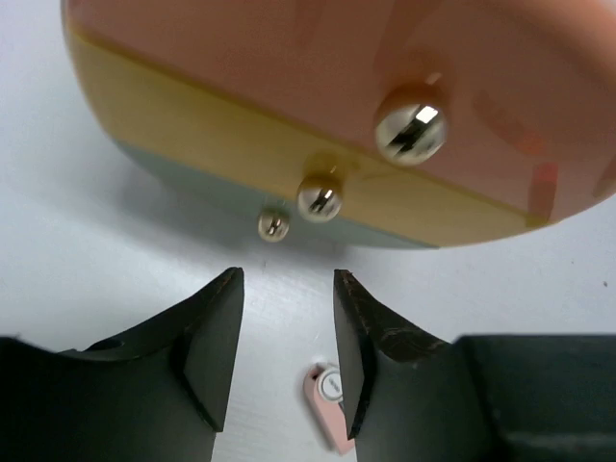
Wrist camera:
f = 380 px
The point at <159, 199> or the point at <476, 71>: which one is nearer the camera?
the point at <476, 71>

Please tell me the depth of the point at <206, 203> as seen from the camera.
30.2 cm

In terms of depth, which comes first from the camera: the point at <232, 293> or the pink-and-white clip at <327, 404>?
the point at <232, 293>

